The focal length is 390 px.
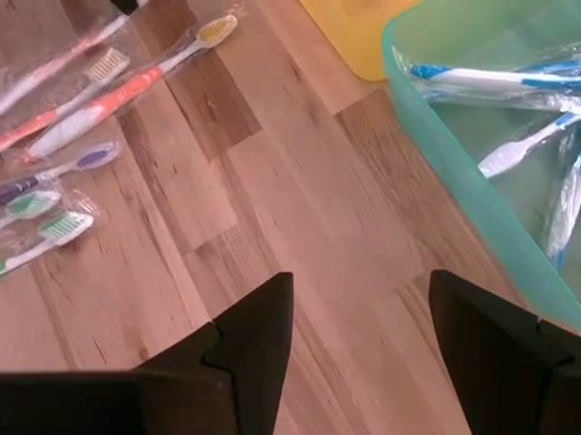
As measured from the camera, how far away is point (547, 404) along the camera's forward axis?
5.5cm

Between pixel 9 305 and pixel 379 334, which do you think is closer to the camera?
pixel 379 334

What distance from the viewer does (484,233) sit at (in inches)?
8.43

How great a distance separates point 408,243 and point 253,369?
0.179 m

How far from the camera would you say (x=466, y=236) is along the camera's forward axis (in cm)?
22.3

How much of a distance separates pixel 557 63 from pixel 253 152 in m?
0.195

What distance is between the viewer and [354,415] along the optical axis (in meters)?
0.214

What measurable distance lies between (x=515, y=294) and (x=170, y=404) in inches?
8.63

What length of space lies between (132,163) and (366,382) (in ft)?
0.693

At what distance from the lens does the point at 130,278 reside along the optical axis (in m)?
0.263

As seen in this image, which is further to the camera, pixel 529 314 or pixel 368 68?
pixel 368 68

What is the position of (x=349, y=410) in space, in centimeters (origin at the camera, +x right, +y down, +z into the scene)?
(3.3, 10.7, 21.5)

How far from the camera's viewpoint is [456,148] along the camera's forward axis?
0.171 m

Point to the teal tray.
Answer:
(484, 228)

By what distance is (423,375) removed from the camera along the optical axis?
21.1 cm

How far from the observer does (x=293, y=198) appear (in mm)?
252

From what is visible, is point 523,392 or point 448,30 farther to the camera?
point 448,30

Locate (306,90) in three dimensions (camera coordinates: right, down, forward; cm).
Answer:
(1.2, -8.8, 26.9)
